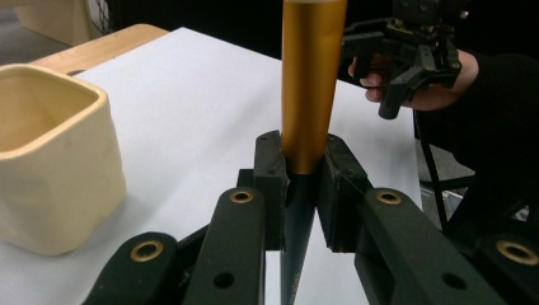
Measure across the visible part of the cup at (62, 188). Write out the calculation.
True span ≈ 13.1 cm
Opposite edges: (62, 75), (62, 252)
Apparent span = 252 − 75 = 177 px
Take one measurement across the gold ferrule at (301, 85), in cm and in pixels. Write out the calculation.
True span ≈ 1.5 cm
Opposite edges: (282, 85), (334, 87)
Apparent span = √((334 − 282)² + (87 − 85)²) = 52 px
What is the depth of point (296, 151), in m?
0.09
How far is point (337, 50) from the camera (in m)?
0.07
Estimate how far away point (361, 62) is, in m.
0.30
